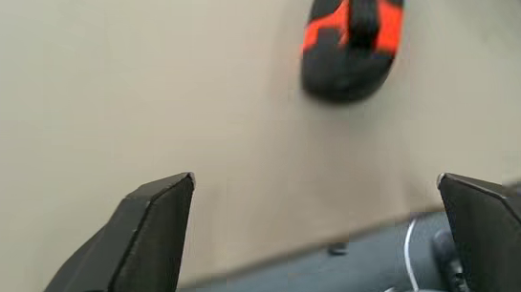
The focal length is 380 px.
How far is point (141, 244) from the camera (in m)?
0.067
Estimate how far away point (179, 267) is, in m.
0.090
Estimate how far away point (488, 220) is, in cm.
8.0
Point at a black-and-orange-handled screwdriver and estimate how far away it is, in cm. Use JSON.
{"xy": [352, 36], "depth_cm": 14.4}
